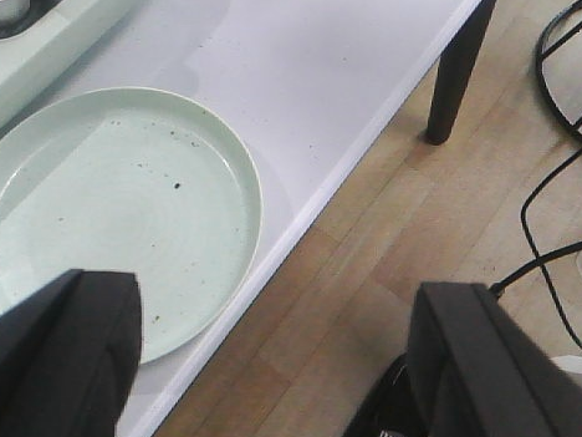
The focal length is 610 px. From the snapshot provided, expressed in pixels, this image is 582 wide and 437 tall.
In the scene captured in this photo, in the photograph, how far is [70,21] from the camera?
1.244ft

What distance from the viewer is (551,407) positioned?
81 mm

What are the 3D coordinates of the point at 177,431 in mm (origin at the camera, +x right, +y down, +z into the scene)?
(-195, 362, 1072)

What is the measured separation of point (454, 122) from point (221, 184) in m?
0.940

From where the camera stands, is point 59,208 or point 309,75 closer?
point 59,208

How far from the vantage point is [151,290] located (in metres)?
0.366

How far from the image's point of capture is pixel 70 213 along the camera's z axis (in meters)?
0.387

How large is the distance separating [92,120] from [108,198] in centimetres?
6.0

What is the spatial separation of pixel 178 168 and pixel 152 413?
5.92 inches

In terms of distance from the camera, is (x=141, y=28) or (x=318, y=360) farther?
(x=318, y=360)

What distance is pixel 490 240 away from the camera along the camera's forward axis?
1195mm

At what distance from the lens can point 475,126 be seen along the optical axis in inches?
50.87

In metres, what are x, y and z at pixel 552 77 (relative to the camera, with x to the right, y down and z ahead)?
(0.574, -0.309, 1.339)

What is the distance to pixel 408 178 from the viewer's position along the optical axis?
124.8cm

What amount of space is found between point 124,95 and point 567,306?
999 mm

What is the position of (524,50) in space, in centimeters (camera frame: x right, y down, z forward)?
(52.4, -37.8, 136.6)

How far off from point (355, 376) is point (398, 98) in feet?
2.526

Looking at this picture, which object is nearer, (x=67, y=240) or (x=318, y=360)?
(x=67, y=240)

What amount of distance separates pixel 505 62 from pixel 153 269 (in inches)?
46.93

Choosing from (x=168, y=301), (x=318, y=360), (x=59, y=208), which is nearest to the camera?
(x=168, y=301)

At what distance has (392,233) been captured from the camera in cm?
120.3

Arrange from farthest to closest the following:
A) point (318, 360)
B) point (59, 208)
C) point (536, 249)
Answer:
point (536, 249) > point (318, 360) > point (59, 208)

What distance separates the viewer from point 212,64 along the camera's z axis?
0.438 meters
